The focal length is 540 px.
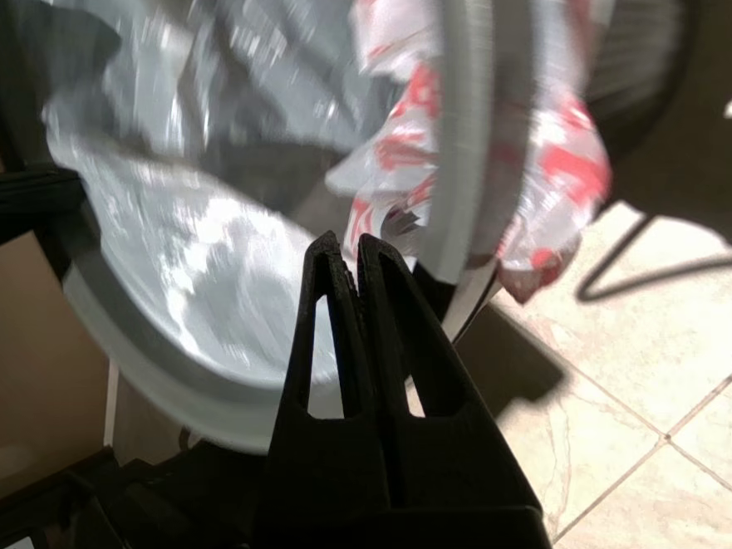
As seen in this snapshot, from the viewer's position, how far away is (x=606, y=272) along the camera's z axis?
0.37 meters

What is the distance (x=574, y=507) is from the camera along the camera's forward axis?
0.43 m

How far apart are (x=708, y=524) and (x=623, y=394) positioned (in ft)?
0.30

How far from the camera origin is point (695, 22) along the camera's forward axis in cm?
30.6

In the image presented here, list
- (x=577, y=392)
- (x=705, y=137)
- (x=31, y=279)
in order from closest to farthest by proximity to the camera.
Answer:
(x=705, y=137), (x=577, y=392), (x=31, y=279)

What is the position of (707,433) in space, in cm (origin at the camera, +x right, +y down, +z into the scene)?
(21.1, 9.9, 35.4)

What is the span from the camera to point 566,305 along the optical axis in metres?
0.39

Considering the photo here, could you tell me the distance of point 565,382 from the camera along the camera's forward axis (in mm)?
406

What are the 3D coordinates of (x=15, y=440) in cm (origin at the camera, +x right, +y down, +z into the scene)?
(-65.1, 30.9, 93.7)

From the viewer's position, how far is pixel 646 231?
34.7cm

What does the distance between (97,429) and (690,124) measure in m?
1.15

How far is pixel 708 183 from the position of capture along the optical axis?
320mm

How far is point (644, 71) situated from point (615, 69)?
1.6cm

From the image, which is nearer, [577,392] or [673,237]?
[673,237]

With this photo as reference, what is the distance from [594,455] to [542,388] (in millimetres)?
57

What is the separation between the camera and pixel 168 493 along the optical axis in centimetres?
50.7

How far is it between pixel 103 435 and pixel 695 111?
3.859 ft

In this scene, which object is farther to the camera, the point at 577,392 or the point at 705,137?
the point at 577,392

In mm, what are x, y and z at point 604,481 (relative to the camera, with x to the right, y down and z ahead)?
(172, 150, 407)

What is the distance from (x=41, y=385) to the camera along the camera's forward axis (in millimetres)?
907

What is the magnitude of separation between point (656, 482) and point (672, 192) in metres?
0.20

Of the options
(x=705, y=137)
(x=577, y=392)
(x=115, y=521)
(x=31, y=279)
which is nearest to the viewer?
(x=705, y=137)

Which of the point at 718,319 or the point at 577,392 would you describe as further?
the point at 577,392
